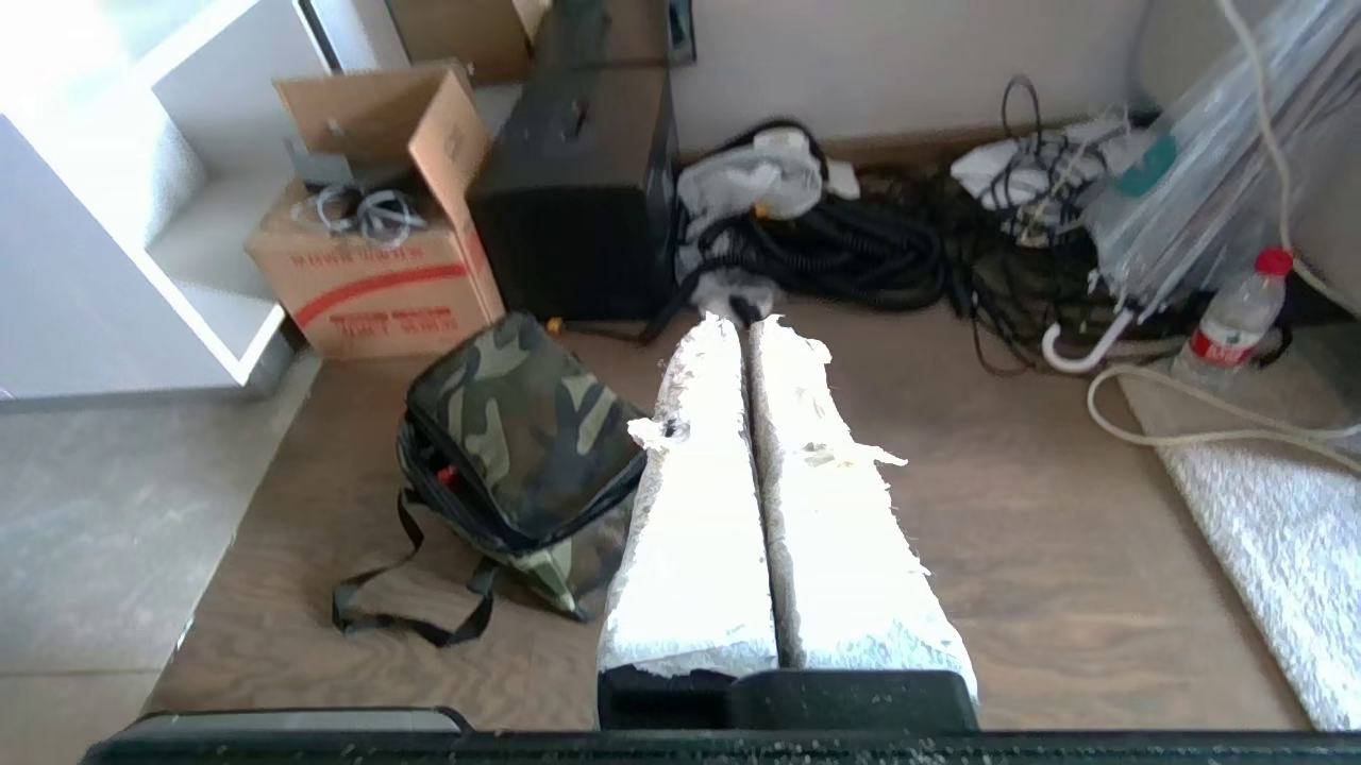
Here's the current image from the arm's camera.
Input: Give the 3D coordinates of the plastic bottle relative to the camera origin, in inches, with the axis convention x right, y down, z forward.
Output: [25.8, -3.6, 31.3]
